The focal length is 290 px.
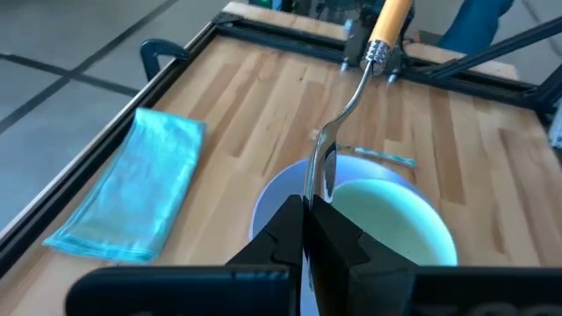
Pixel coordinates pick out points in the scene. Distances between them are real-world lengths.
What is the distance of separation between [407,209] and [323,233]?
0.298m

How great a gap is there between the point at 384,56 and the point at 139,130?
384 millimetres

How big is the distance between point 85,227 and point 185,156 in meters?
0.155

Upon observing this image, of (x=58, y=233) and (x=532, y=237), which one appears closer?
(x=58, y=233)

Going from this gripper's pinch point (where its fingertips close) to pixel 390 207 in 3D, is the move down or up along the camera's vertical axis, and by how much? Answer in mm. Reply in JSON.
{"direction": "down", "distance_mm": 37}

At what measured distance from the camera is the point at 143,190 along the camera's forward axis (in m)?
0.392

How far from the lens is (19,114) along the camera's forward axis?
1.643 m

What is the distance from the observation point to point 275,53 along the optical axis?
64.6 cm

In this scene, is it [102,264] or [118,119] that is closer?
[102,264]

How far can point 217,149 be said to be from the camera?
457 mm

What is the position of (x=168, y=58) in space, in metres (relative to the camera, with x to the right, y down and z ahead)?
(-0.235, -0.209, 0.577)

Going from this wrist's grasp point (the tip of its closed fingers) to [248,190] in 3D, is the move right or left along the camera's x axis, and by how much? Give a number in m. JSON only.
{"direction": "left", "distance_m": 0.060}

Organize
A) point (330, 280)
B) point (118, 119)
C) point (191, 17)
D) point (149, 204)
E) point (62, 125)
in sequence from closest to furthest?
1. point (330, 280)
2. point (149, 204)
3. point (118, 119)
4. point (62, 125)
5. point (191, 17)

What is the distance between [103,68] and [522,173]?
7.586 feet

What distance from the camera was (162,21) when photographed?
7.897ft

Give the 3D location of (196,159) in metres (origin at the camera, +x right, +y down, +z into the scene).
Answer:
(-0.132, -0.002, 0.430)

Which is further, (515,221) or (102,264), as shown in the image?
(515,221)

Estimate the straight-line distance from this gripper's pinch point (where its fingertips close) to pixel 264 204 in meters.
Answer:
0.263

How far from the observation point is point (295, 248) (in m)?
0.065

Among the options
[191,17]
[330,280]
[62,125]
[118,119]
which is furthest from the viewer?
[191,17]

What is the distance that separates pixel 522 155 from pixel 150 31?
8.443 ft

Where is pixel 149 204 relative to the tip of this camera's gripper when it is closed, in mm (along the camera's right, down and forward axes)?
(-189, 40, 269)

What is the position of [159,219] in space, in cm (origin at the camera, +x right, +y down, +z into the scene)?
(-15.9, 7.6, 36.4)

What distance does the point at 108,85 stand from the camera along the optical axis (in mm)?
1853

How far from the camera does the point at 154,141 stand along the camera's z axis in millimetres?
442

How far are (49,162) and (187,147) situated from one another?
147.4 centimetres

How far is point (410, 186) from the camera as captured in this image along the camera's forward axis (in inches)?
16.47
